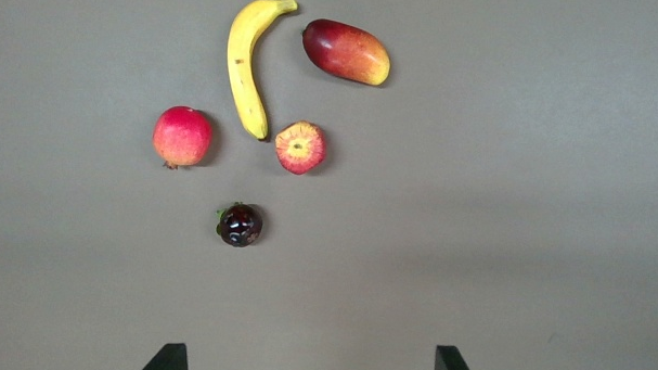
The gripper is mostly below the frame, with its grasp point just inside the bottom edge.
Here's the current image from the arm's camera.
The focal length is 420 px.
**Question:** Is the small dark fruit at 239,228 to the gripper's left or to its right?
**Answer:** left

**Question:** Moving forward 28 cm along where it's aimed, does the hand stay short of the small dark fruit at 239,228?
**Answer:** yes

